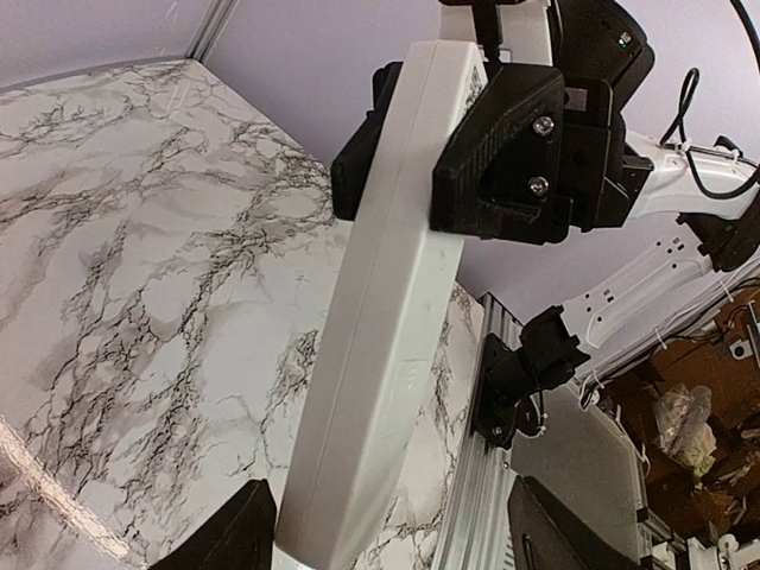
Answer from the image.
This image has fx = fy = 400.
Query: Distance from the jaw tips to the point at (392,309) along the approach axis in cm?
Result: 1.6
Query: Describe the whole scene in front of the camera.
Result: A black and white robot arm holds a long white object with rounded edges in its black gripper, above a white surface with grey marble veining. The tips of another dark gripper show at the bottom edge of the view. To the right are more robot arm parts, a metal rail, cables and a brown area with a clear plastic bag.
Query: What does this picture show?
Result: A robot gripper is holding up a long white object over a marble-patterned table.
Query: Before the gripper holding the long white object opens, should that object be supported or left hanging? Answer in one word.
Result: Supported
